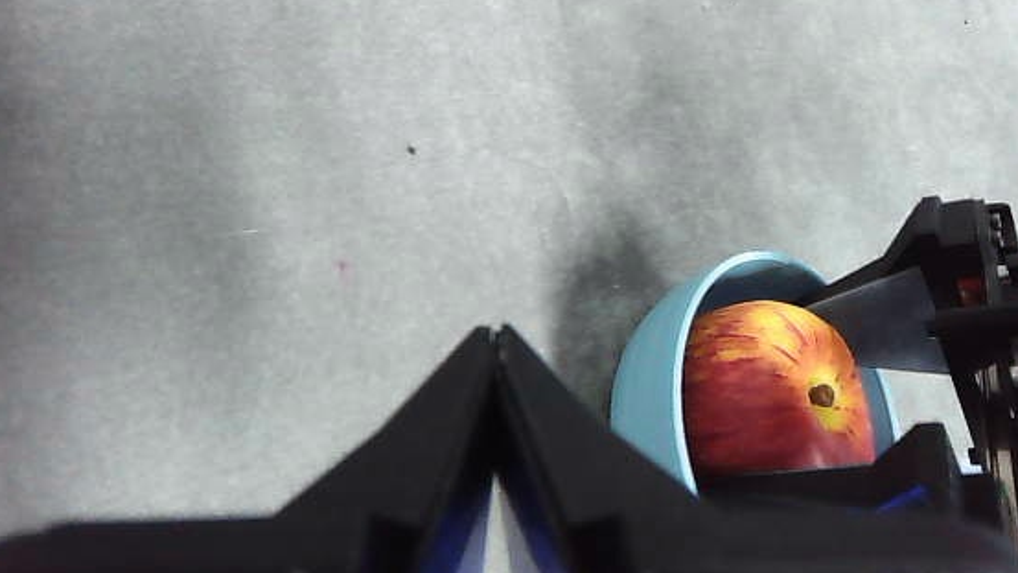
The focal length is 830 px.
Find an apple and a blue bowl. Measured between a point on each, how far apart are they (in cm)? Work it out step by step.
Apple: pixel (775, 402), depth ≈ 26.0 cm
Blue bowl: pixel (648, 384), depth ≈ 26.2 cm
Offset in the image plane ≈ 3.9 cm
Depth offset = 26.2 - 26.0 = 0.2 cm
Total distance = √(offset in the image plane² + depth offset²) = √(3.9² + 0.2²) = 3.9 cm
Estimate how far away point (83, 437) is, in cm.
21.1
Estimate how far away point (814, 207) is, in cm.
41.3
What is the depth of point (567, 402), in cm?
10.2
